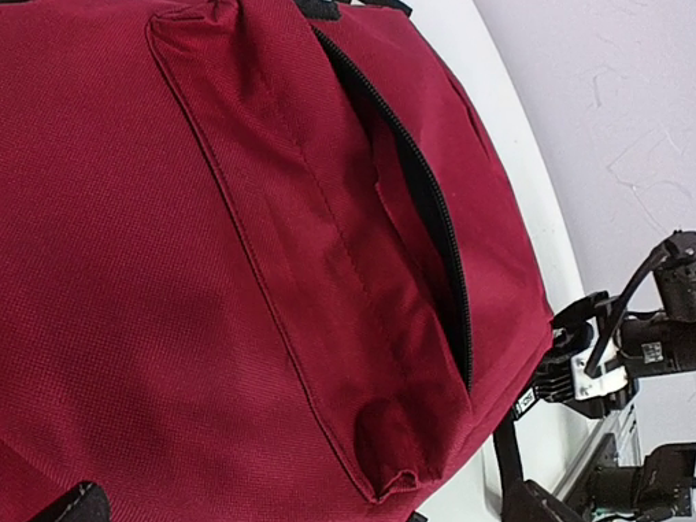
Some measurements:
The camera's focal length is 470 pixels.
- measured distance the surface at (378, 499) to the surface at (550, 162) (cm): 60.8
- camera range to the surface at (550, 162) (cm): 65.0
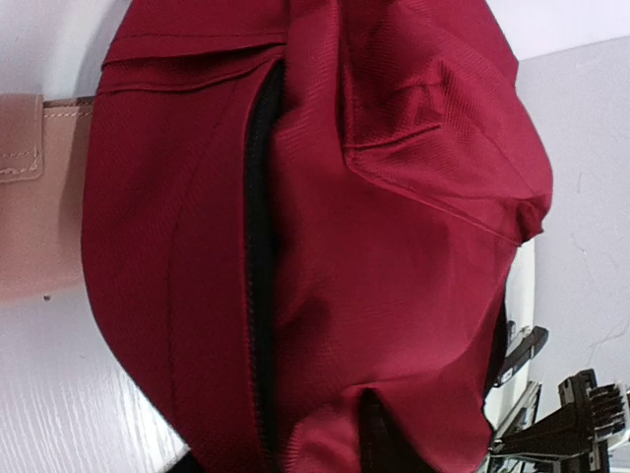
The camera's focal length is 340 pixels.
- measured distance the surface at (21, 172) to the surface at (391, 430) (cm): 14.6
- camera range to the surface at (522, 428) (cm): 49.9
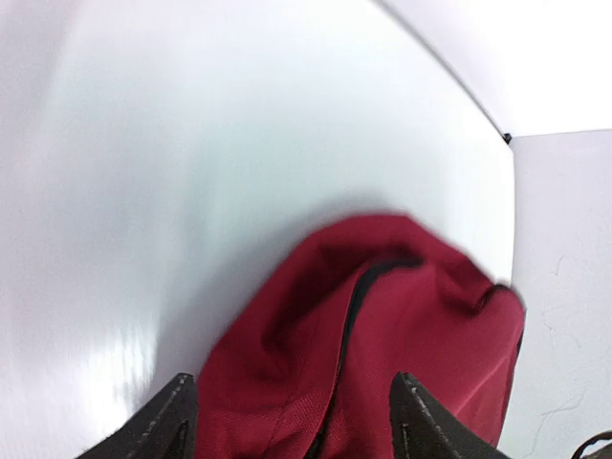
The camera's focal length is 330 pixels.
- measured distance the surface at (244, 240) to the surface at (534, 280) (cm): 70.4
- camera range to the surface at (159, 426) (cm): 6.2
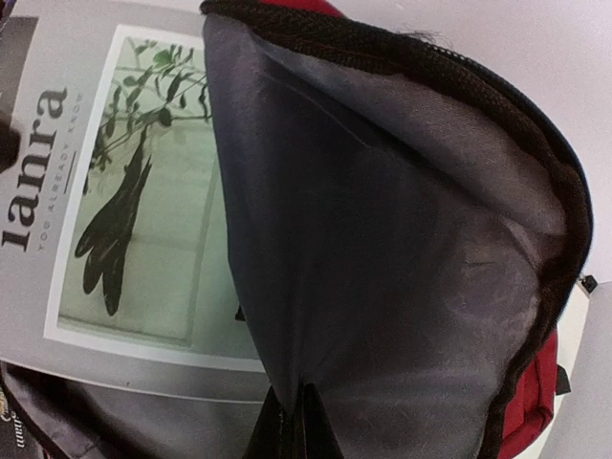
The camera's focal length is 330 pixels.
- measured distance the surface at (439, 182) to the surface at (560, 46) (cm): 22.7
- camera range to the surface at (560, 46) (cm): 20.9
